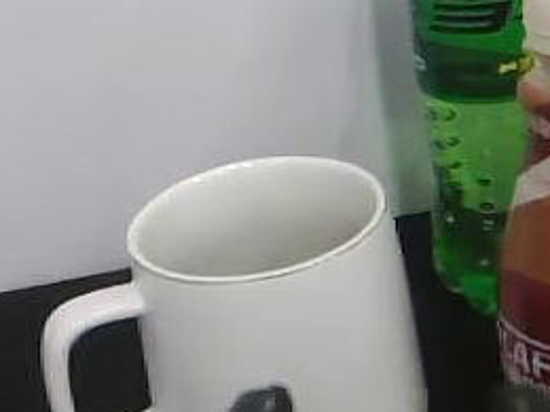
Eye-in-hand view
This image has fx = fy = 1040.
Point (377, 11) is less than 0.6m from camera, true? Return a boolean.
true
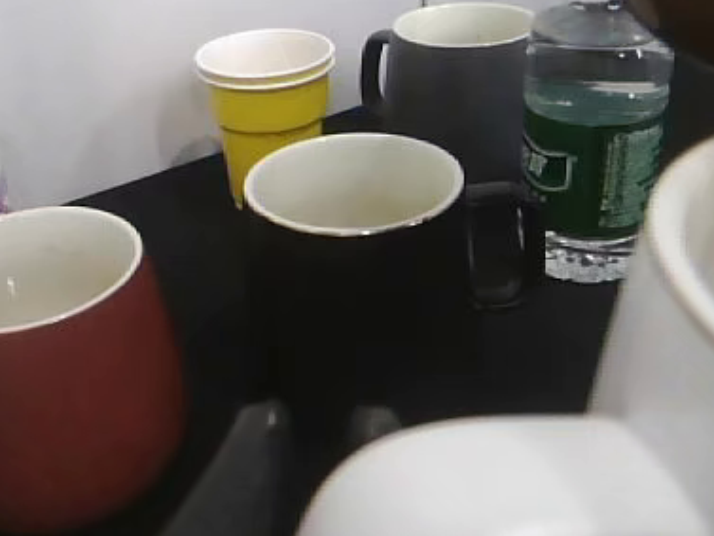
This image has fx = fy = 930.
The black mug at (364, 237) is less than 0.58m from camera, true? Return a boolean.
true
